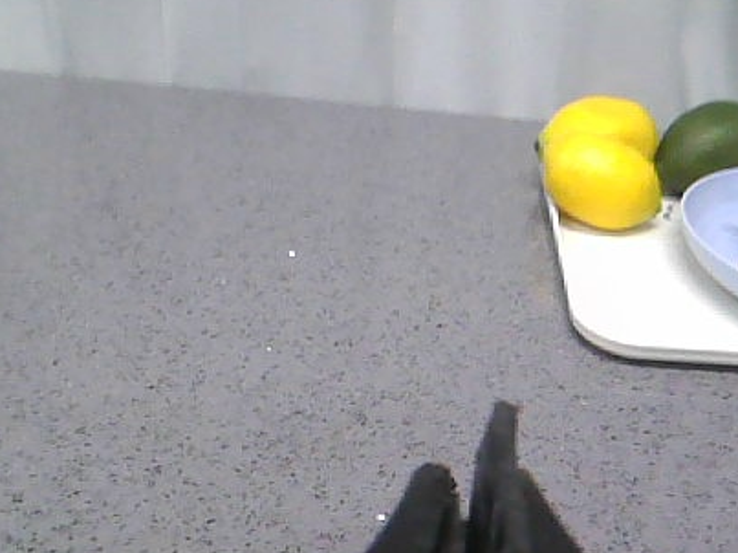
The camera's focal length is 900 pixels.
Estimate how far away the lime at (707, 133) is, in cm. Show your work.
True size ≈ 5.0 cm
Edges: (698, 106), (721, 170)
Size in the image = sqrt((721 - 698)^2 + (170 - 106)^2) = 68 px
Distance from the camera = focal length * true size / size in the image = 900 * 5.0 / 68 = 66.2 cm
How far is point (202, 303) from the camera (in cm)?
46.8
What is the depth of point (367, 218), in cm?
57.4
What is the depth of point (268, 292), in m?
0.486
